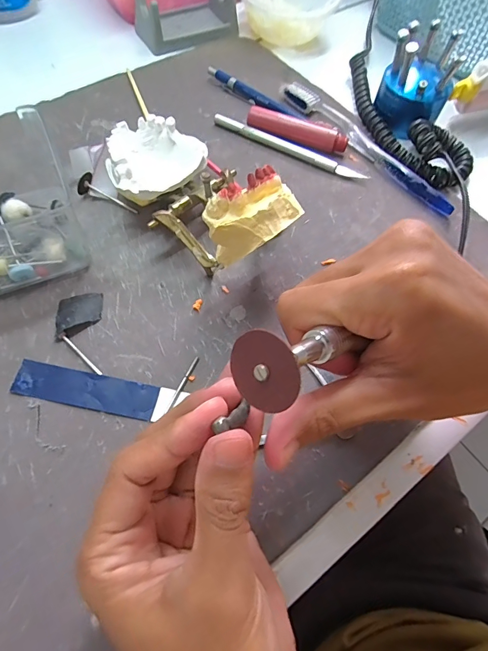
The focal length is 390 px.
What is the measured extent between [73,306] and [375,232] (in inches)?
8.80

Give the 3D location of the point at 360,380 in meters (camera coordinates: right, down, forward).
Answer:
(0.047, 0.022, 0.156)

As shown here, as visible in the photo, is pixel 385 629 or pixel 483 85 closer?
pixel 483 85

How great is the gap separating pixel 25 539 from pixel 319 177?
0.312 metres

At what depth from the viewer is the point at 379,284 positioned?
0.137m

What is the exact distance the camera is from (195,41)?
1.313 feet

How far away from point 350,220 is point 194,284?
132 millimetres

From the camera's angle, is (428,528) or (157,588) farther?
(428,528)

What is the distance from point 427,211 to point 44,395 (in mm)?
304

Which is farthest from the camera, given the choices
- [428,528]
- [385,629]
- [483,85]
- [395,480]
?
[428,528]

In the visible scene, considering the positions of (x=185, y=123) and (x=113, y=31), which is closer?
(x=185, y=123)

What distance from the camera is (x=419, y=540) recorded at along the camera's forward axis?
1.441 ft

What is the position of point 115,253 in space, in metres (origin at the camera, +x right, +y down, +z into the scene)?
(-0.091, -0.051, 0.274)

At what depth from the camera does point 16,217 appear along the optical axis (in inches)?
10.33

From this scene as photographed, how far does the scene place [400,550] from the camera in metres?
0.433

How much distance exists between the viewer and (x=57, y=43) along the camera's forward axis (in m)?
0.388

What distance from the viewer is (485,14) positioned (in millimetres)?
340

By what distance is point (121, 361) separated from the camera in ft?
0.783

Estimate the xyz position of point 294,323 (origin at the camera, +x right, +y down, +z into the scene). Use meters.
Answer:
(0.020, -0.001, 0.156)

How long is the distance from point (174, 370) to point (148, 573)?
0.114 metres

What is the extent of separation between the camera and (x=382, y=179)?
321mm

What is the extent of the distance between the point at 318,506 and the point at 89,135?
0.332 meters

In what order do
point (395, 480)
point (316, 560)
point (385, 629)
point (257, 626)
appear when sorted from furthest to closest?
point (385, 629)
point (395, 480)
point (316, 560)
point (257, 626)
